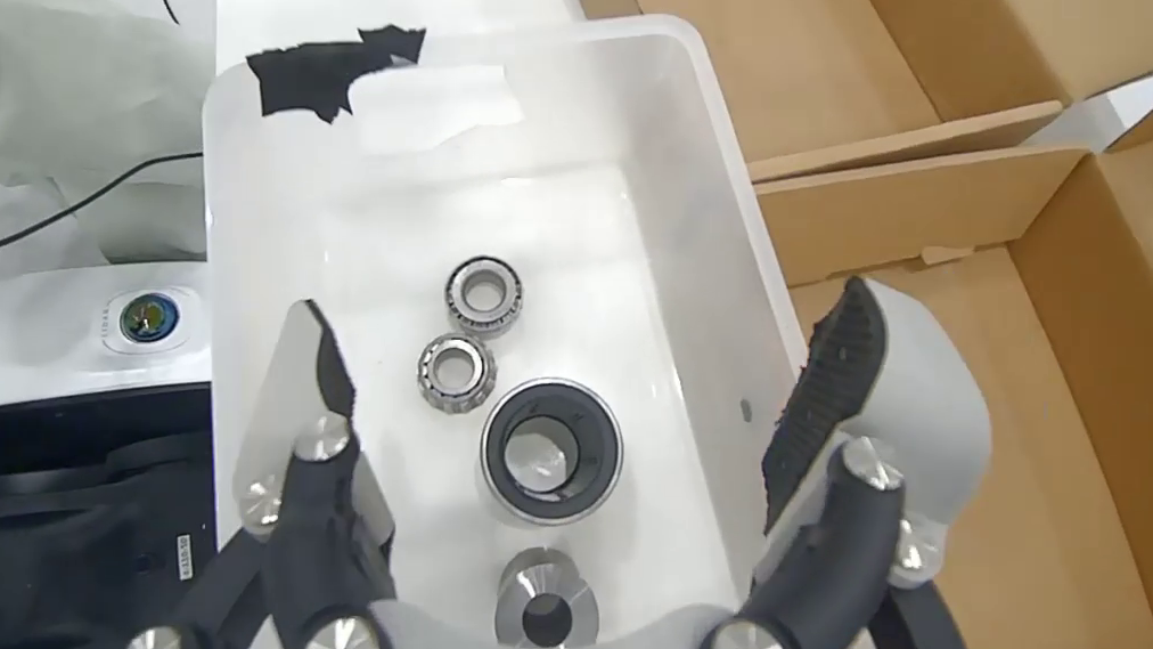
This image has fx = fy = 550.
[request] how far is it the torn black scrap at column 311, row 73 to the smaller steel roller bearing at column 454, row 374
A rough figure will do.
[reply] 142mm
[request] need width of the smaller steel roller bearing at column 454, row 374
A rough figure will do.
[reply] 35mm
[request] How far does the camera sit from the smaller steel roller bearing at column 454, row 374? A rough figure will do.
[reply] 259mm
